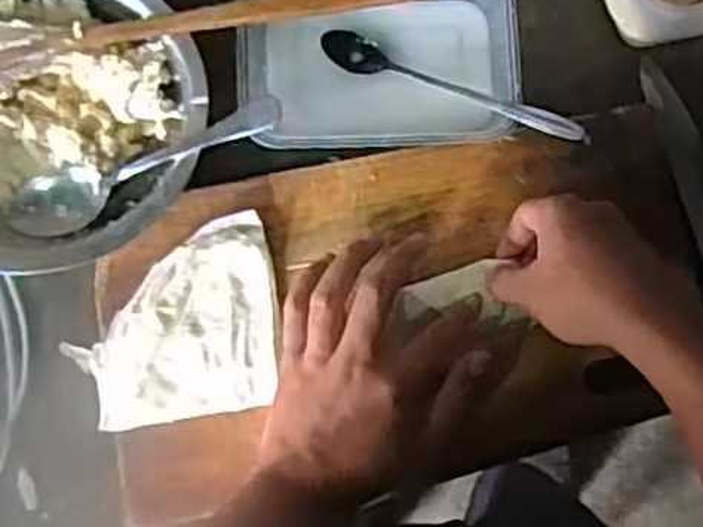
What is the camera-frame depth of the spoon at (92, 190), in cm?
52.7
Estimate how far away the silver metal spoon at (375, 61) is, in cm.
56.7
